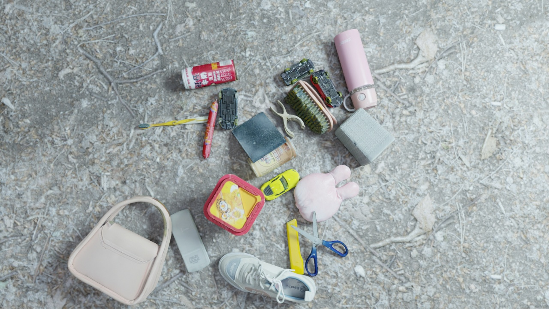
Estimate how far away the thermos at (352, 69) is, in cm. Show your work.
Edge pixels: (345, 31), (367, 109)
Real size across the view ≈ 20.7 cm
Size in the image = √((367 − 345)² + (109 − 31)²) = 81 px
Focal length ≈ 390 px
Distance = focal length × real size / size in the image = 390 × 20.7 / 81 = 99.7 cm
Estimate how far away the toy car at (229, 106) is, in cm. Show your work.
Edge pixels: (228, 87), (227, 129)
Real size across the view ≈ 10.5 cm
Size in the image = √((228 − 227)² + (129 − 87)²) = 42 px
Distance = focal length × real size / size in the image = 390 × 10.5 / 42 = 97.5 cm
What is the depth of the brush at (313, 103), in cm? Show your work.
Edge pixels: (293, 85), (331, 130)
Real size across the view ≈ 14.7 cm
Size in the image = √((331 − 293)² + (130 − 85)²) = 59 px
Distance = focal length × real size / size in the image = 390 × 14.7 / 59 = 97.2 cm
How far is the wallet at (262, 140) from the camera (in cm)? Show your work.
Edge pixels: (242, 147), (274, 125)
Real size across the view ≈ 9.5 cm
Size in the image = √((274 − 242)² + (147 − 125)²) = 39 px
Distance = focal length × real size / size in the image = 390 × 9.5 / 39 = 95.0 cm
